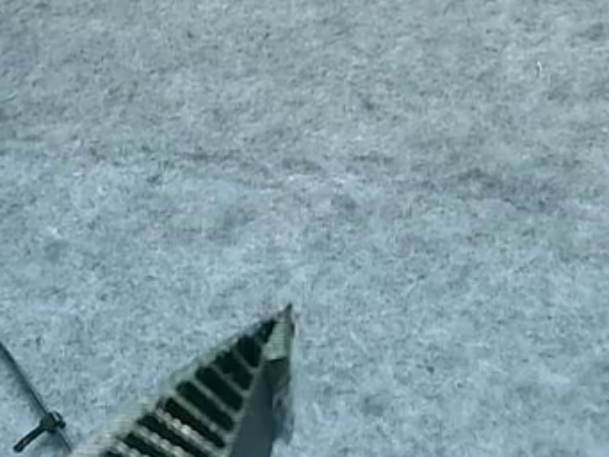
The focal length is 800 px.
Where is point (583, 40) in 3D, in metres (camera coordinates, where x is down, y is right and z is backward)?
(-0.055, 0.081, -0.232)

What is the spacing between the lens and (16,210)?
10.08 inches

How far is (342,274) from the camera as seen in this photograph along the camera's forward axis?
0.22m

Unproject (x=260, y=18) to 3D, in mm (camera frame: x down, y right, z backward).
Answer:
(-70, -15, -268)

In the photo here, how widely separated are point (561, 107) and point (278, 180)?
0.08 metres

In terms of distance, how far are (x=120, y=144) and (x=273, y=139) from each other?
51 mm

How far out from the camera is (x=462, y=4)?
9.83 inches

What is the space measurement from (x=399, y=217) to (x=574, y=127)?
0.178ft

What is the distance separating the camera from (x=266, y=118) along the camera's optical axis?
0.25 metres

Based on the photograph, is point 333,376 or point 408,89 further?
point 408,89

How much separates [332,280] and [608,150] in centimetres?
8.2

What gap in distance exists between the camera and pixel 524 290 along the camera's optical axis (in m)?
0.20

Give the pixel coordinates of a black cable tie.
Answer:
(52, 422)

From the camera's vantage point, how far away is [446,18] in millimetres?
249

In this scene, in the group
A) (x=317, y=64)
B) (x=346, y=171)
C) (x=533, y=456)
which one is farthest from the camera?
(x=317, y=64)

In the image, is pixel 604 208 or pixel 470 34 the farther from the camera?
pixel 470 34

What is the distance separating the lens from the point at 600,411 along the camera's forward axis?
7.31 inches

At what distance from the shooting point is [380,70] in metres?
0.25
